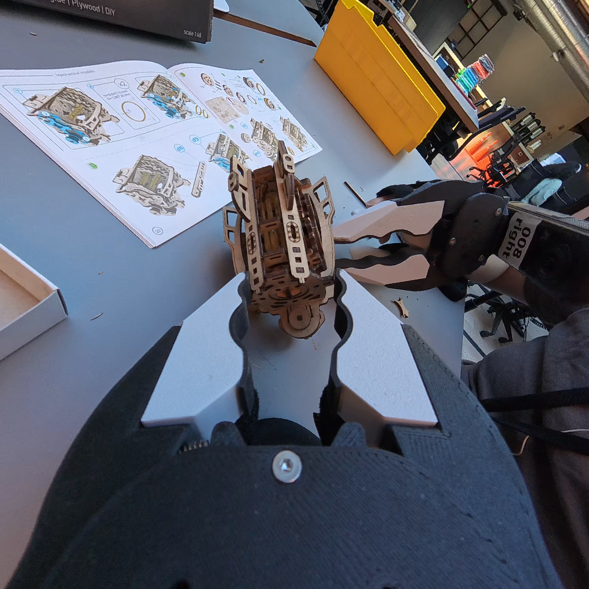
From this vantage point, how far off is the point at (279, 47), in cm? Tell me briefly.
Looks like 43.4 cm.
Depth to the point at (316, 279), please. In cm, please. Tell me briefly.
Depth: 13.5 cm.
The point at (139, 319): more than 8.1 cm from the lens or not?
Yes.
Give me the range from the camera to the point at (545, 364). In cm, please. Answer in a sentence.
The depth is 28.2 cm.
